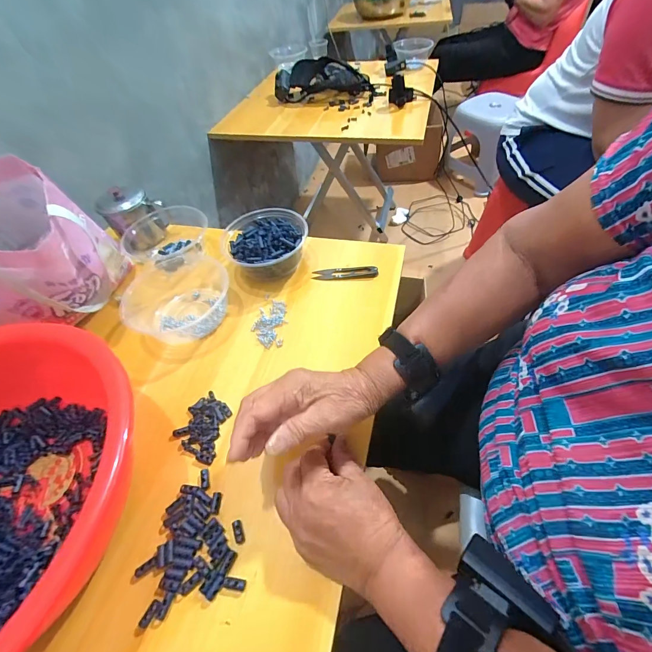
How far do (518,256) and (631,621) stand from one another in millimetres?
248

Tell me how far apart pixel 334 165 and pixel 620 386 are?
0.995 meters

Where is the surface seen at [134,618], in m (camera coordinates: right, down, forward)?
(-0.161, 0.246, 0.318)

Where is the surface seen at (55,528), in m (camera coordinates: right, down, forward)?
(-0.261, 0.195, 0.362)

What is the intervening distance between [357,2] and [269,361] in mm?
1349

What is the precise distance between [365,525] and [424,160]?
4.581 feet

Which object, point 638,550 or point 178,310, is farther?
point 178,310

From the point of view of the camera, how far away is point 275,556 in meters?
0.331

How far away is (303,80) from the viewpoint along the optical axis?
900 mm

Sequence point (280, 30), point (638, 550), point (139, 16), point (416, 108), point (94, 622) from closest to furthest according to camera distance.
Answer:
point (638, 550) → point (94, 622) → point (139, 16) → point (416, 108) → point (280, 30)

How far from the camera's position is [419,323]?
323 millimetres

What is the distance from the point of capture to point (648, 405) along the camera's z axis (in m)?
0.173

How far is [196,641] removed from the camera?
11.98 inches

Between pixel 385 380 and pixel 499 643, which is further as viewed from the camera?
pixel 385 380

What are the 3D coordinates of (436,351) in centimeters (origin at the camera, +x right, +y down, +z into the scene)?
(10.9, 2.3, 31.7)

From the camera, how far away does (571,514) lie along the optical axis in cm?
21.0

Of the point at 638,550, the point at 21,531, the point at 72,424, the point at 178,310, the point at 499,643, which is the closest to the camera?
the point at 638,550

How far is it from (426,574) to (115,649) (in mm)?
263

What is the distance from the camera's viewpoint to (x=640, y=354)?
0.544 feet

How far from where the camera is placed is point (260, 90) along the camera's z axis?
90.6 centimetres

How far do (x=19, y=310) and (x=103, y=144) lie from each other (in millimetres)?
394

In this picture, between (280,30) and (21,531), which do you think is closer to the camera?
(21,531)

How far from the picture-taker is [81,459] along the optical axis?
0.398 meters
